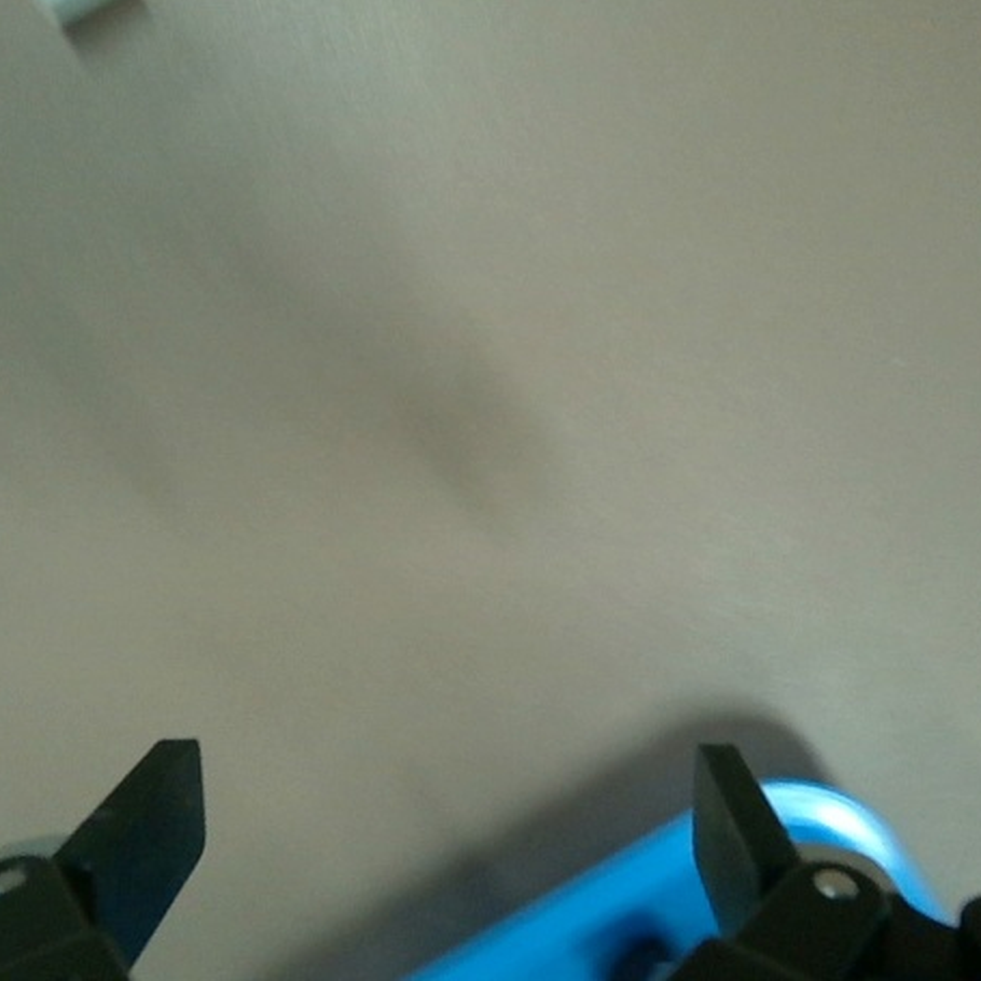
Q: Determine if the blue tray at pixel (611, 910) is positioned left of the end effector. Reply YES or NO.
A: NO.
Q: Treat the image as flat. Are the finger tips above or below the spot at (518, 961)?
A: Above.
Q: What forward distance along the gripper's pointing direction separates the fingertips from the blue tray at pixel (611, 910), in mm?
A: Approximately 73 millimeters.
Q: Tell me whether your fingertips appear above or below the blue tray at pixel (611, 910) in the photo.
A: Above.
